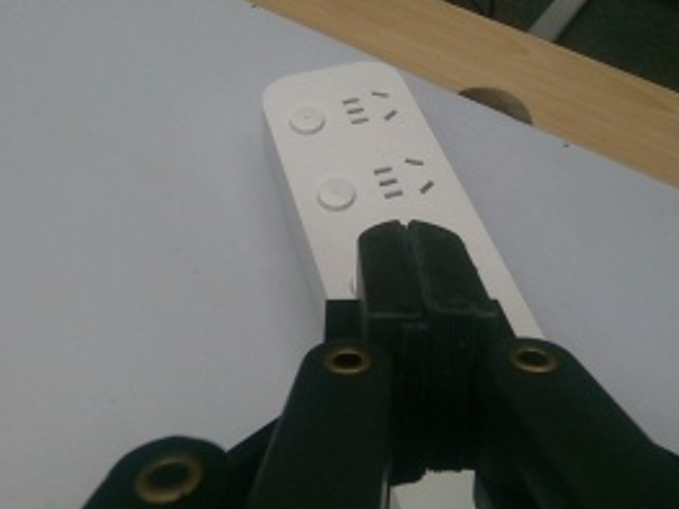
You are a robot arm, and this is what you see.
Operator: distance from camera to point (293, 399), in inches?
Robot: 2.6 inches.
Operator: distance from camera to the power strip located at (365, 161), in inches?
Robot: 9.1 inches.
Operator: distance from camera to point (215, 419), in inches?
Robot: 8.2 inches.
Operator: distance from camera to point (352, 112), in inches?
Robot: 9.7 inches.
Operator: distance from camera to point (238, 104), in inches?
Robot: 11.5 inches.
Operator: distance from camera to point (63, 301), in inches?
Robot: 9.1 inches.
